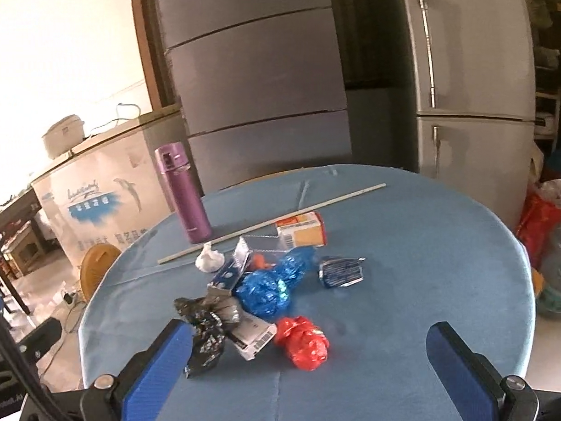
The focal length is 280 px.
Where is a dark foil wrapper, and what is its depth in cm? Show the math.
Position in the image: (341, 272)
Endpoints: (318, 272), (363, 273)
Size in the image = √((363 − 318)² + (273 − 272)²) = 45 px
Physical size ≈ 6.9 cm
Distance from the camera = focal length × physical size / size in the image = 280 × 6.9 / 45 = 42.9 cm
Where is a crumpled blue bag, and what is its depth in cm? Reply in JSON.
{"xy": [273, 287], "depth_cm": 36.5}
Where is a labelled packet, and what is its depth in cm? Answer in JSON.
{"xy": [252, 335], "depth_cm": 30.4}
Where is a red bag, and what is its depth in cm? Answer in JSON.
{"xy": [305, 342], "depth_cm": 29.0}
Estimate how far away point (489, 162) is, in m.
0.866
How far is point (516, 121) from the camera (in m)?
0.762
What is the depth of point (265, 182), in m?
0.828
